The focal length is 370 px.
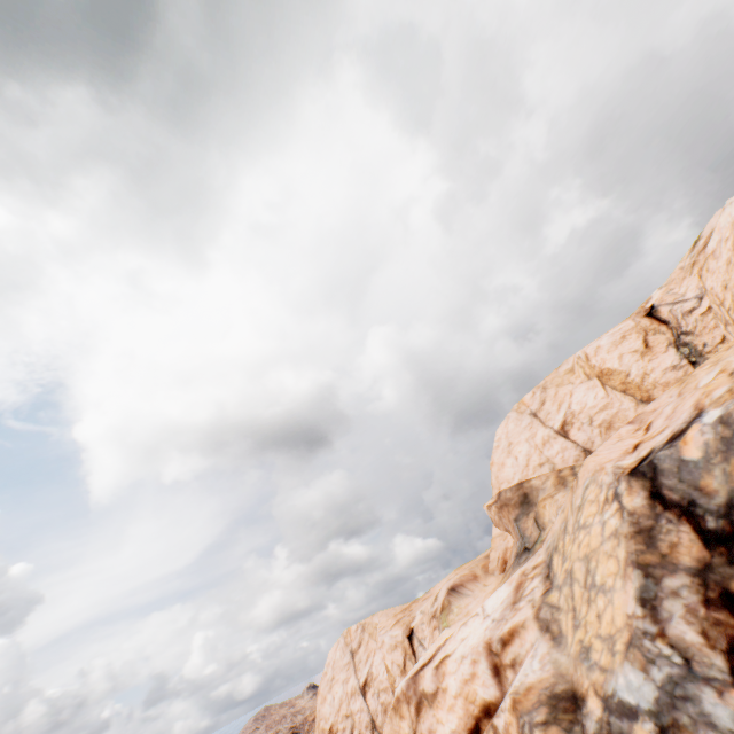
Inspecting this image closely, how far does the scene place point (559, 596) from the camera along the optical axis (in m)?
14.0

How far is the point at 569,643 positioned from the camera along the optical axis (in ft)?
41.1

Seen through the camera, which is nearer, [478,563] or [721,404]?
[721,404]

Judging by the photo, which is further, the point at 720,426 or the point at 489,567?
the point at 489,567

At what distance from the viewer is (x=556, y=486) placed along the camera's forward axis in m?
29.7

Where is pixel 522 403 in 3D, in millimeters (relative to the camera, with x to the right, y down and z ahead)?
(18062, 4199, 42656)

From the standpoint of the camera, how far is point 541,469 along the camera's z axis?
117ft

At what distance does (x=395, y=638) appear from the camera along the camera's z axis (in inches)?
1549

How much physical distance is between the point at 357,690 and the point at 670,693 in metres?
47.9

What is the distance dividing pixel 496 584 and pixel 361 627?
2577cm

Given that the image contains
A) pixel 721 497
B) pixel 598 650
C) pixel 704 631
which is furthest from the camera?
pixel 598 650

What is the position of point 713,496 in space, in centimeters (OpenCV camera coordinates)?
(1004, 374, 1062)

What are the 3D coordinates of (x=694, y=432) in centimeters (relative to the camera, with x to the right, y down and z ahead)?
(1007, 203, 1129)

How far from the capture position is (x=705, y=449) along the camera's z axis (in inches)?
432

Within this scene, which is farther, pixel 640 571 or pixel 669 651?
pixel 640 571

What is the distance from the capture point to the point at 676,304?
26.0 m

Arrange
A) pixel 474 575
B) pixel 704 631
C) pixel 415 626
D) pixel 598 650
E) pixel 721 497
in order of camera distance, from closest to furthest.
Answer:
1. pixel 704 631
2. pixel 721 497
3. pixel 598 650
4. pixel 474 575
5. pixel 415 626

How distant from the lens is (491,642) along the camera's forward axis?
1507 centimetres

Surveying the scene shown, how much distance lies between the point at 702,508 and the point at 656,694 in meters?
5.06

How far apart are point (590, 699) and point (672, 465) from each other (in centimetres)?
738

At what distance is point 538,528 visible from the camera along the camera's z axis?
29812mm

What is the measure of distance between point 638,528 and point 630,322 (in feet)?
76.2

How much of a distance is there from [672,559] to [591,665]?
414 centimetres
